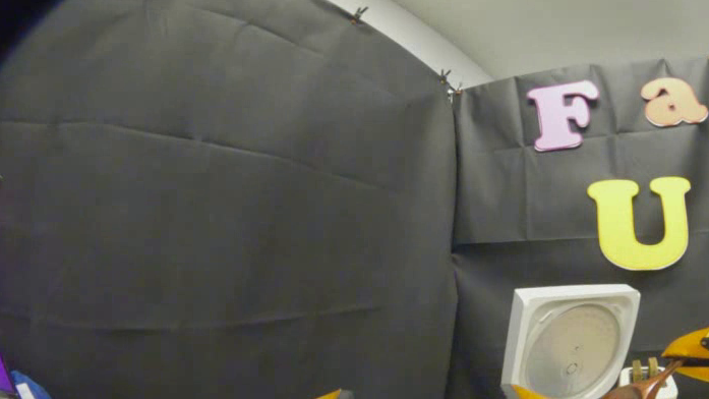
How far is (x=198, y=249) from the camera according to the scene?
629 mm

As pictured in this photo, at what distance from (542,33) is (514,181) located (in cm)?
216.6

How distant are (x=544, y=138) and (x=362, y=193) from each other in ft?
2.456

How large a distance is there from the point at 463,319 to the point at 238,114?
106.1 cm

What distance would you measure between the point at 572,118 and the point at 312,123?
945mm

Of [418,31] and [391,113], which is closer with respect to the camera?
[391,113]

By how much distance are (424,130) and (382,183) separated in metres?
0.403

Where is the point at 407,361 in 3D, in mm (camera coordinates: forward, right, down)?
(918, 154, 593)

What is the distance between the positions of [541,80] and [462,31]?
185.8cm

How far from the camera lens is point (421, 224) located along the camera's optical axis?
113.0cm

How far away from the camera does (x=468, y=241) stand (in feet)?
3.872

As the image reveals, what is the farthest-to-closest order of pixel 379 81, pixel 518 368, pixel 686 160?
pixel 379 81 → pixel 686 160 → pixel 518 368

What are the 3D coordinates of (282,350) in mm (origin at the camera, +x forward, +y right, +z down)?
(680, -188, 391)

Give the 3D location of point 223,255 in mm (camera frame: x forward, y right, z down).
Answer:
(661, -291, 126)

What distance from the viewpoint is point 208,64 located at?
27.75 inches

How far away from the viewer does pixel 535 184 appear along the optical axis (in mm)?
1046

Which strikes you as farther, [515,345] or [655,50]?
[655,50]

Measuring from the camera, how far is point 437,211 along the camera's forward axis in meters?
1.217

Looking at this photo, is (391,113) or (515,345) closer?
(515,345)

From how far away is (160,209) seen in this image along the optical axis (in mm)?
591

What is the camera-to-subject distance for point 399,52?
1296 millimetres

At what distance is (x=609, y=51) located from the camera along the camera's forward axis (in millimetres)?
1916

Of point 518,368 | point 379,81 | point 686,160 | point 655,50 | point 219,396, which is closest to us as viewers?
point 518,368
